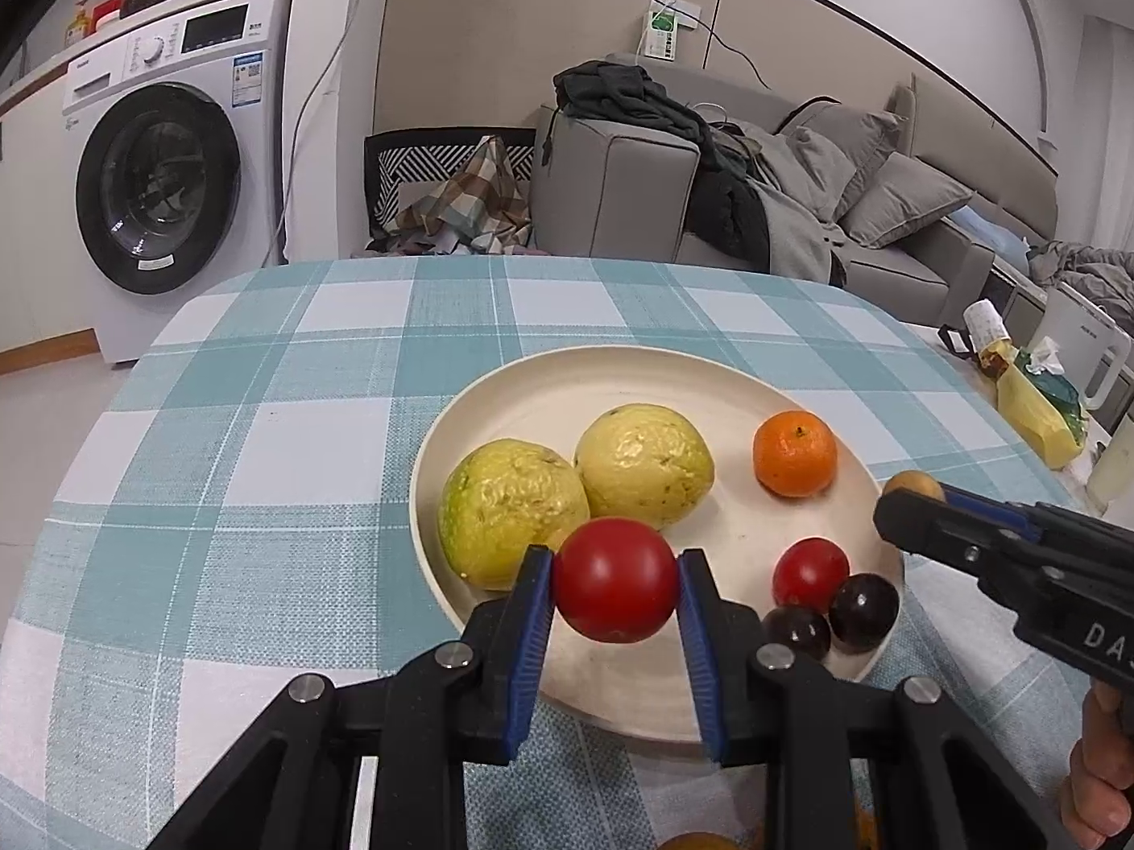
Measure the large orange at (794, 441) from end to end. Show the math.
Physical span ≈ 3.9 cm
Opposite edges: (794, 410), (794, 497)
Apparent span = 497 - 410 = 87 px
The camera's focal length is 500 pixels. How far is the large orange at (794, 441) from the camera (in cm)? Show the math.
Distance from the camera = focal length * physical span / apparent span = 500 * 3.9 / 87 = 22.4 cm
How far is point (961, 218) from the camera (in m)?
1.29
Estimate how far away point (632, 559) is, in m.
0.11
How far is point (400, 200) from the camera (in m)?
1.27
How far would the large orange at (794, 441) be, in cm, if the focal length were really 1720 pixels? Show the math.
Distance from the camera = focal length * physical span / apparent span = 1720 * 3.9 / 87 = 77.1 cm
